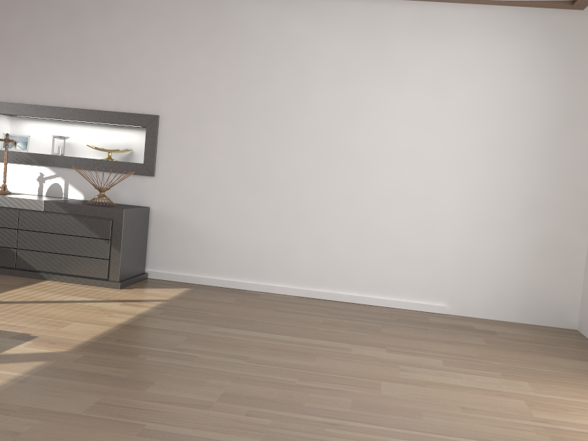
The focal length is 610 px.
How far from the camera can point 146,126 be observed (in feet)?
16.9

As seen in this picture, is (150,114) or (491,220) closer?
(491,220)

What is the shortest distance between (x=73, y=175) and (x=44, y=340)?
238 centimetres

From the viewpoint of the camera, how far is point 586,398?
3071mm

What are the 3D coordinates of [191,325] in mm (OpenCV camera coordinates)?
(-630, 647, 3800)

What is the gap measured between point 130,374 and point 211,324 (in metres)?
1.07

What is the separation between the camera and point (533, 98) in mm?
4676

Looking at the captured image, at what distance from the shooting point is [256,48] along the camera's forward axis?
499 centimetres

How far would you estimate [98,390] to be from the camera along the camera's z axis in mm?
2598

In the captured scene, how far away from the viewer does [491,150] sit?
187 inches

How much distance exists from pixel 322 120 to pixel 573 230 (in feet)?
6.98

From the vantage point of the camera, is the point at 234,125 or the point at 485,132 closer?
the point at 485,132

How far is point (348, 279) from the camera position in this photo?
4.98 m

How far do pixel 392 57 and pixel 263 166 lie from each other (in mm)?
1341

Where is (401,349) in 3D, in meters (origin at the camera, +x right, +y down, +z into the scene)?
(0.65, 0.78, 3.69)

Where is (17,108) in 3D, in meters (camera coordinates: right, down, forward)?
(-2.37, -0.96, 5.32)

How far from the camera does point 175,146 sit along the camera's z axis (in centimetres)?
514

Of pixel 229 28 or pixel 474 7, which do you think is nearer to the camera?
pixel 474 7

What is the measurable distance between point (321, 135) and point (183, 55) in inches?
52.3

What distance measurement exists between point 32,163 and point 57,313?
2.01 m

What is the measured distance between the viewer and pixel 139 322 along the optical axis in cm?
375
